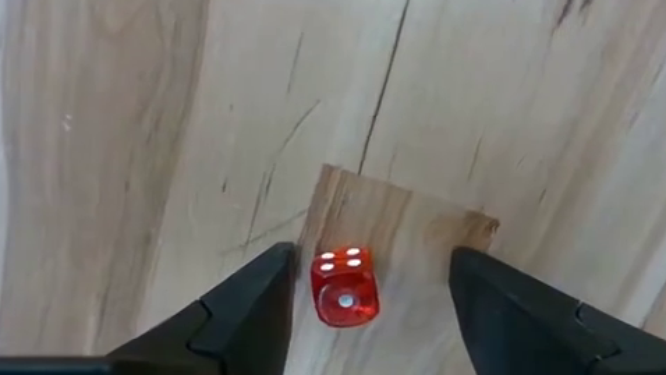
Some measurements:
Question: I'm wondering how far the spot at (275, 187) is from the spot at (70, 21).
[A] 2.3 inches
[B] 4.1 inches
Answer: A

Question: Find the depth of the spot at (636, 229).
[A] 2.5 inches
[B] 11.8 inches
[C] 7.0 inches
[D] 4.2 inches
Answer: D

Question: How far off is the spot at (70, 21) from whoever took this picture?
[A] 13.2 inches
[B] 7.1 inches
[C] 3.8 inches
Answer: C

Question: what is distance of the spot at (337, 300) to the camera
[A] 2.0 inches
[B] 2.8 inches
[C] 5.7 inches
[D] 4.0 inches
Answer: D

